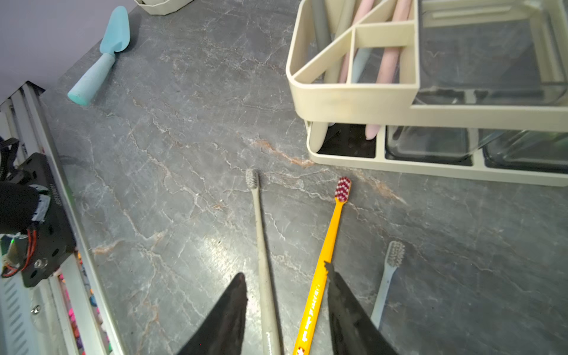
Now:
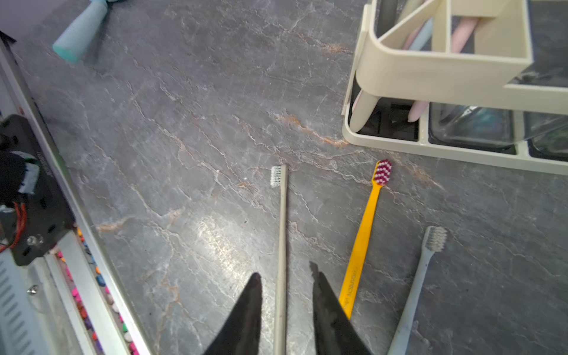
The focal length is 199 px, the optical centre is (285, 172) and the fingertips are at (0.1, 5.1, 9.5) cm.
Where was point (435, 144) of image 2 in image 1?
[391, 160]
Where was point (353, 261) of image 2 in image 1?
[316, 279]
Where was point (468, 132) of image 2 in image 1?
[422, 147]
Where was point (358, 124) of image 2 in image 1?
[316, 145]
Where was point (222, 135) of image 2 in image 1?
[203, 161]
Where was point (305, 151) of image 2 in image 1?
[275, 172]
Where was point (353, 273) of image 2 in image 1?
[315, 292]
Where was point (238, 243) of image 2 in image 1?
[212, 263]
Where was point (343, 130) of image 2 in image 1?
[308, 150]
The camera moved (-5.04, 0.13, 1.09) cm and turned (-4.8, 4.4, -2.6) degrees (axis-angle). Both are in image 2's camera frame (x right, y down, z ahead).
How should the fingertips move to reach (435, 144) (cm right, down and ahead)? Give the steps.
Match in image 1: (391, 160)
Lens distortion: small
With the camera's turn undone = (391, 160) rotated by (4.8, -4.4, 2.6) degrees = (374, 148)
Parallax in x = 374 - 435 = -61 px
Pixels from centre = 374 - 285 = 89 px
Depth = (focal length * move right - pixels from centre * move ahead) / parallax = (199 * (-5.04) - 89 * 1.09) / (-61) = (-1002.96 - 97.01) / (-61) = -1099.97 / (-61) = 18.0 cm
Right of the camera = (x - centre x) * depth / focal length = (435 - 285) * 18.0 / 199 = 13.6 cm
Down from the camera = (y - centre y) * depth / focal length = (144 - 172) * 18.0 / 199 = -2.5 cm
From the fingertips = (right, down, depth) - fingertips = (13.6, -2.5, 18.0) - (0.1, 5.1, 9.5) = (13.5, -7.6, 8.5) cm
Is that point where the fingertips would close? no
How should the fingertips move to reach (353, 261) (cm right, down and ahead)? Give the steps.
Match in image 1: (316, 279)
Lens distortion: small
With the camera's turn undone = (316, 279) rotated by (4.8, -4.4, 2.6) degrees = (295, 259)
Parallax in x = 295 - 353 = -58 px
Pixels from centre = 295 - 285 = 10 px
Depth = (focal length * move right - pixels from centre * move ahead) / parallax = (199 * (-5.04) - 10 * 1.09) / (-58) = (-1002.96 - 10.9) / (-58) = -1013.86 / (-58) = 17.5 cm
Right of the camera ≈ 5.9 cm
Down from the camera ≈ 7.2 cm
From the fingertips = (right, down, depth) - fingertips = (5.9, 7.2, 17.5) - (0.1, 5.1, 9.5) = (5.8, 2.1, 8.0) cm
Is that point where the fingertips would close? no
